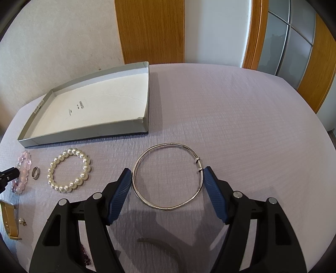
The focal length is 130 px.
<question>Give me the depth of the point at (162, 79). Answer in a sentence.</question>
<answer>Looking through the camera, the point at (162, 79) is about 0.250 m away.</answer>
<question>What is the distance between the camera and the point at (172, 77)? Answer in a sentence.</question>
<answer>The photo places the point at (172, 77) at a depth of 0.255 m.</answer>
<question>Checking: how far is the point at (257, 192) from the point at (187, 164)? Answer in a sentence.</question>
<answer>The estimated distance from the point at (187, 164) to the point at (257, 192) is 0.088 m.</answer>
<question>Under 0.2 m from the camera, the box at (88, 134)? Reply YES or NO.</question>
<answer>YES</answer>
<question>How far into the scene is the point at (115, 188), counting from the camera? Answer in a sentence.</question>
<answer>The depth of the point at (115, 188) is 0.082 m.</answer>
